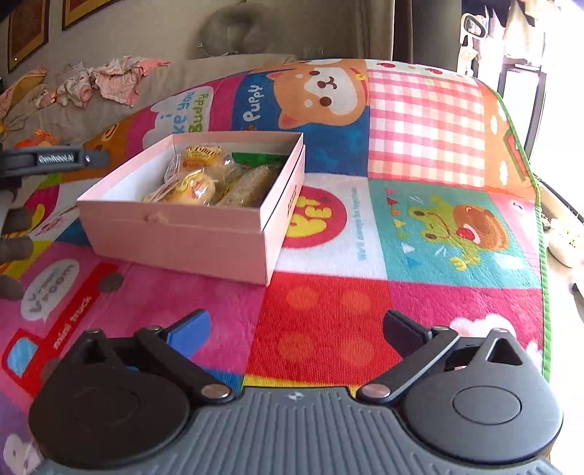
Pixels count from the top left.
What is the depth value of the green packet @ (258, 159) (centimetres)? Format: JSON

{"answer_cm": 29.8}

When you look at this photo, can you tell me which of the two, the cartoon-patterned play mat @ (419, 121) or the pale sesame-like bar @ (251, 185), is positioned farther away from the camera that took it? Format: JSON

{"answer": "cartoon-patterned play mat"}

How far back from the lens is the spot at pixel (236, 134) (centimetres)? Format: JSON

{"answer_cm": 33.9}

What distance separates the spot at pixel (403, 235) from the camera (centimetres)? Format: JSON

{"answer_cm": 27.6}

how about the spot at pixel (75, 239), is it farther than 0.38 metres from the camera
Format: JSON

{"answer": false}

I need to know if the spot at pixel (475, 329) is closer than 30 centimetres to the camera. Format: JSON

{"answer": true}

